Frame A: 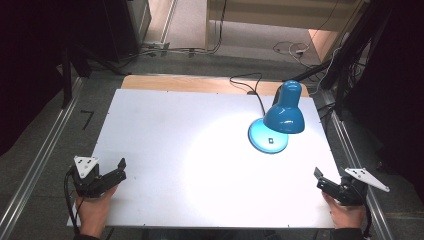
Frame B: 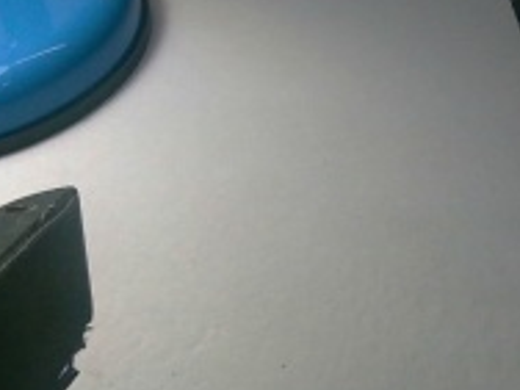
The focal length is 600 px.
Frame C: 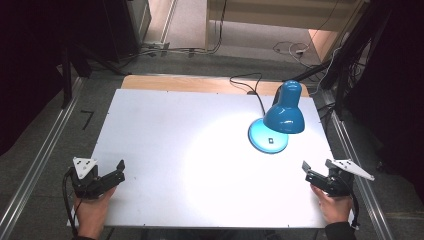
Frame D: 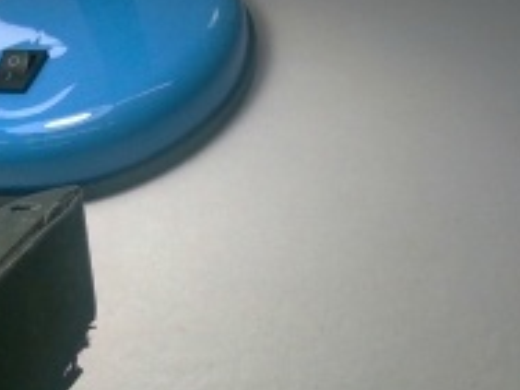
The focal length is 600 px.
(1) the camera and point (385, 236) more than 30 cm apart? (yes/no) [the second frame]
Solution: no
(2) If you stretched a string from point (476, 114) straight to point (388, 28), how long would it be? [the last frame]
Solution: 5.9 cm
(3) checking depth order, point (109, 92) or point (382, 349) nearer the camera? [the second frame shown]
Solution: point (382, 349)
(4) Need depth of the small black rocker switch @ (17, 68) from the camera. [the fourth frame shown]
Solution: 20.2 cm
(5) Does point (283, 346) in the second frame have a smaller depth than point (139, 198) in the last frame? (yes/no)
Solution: yes
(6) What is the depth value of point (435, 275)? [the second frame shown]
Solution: 16.4 cm
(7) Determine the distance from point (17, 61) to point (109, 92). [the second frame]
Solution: 3.2 cm
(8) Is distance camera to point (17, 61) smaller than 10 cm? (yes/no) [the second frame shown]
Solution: no
